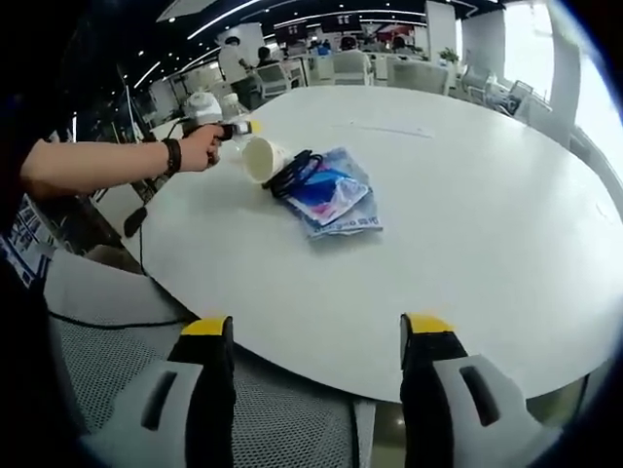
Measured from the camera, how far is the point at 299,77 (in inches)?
111.24

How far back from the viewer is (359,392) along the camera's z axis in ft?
0.523

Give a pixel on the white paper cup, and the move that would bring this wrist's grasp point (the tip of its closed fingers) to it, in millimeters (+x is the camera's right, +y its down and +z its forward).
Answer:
(259,159), offset (-103, -170, 187)

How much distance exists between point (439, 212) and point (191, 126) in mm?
471

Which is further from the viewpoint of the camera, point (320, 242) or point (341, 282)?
point (320, 242)

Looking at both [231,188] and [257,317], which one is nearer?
[257,317]

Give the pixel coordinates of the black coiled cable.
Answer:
(295, 171)

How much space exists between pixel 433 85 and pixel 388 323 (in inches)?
59.07

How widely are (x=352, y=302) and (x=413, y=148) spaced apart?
0.381 m

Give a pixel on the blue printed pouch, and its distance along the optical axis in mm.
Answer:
(336,200), 286 mm

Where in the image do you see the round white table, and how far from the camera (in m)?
(467,224), 0.265 m

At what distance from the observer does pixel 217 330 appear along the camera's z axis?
0.087 m

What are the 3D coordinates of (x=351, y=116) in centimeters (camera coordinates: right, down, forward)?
(11.6, -36.0, 57.9)

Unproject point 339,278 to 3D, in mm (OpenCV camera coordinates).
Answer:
(30, 61, 253)

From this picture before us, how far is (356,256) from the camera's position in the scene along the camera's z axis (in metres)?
0.269

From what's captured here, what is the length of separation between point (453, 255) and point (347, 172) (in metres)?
0.231

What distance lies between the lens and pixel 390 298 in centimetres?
22.3

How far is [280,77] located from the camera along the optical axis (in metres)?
2.262

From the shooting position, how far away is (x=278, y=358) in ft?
0.645

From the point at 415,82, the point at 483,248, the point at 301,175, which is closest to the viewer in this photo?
the point at 483,248

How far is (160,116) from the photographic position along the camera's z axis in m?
3.747
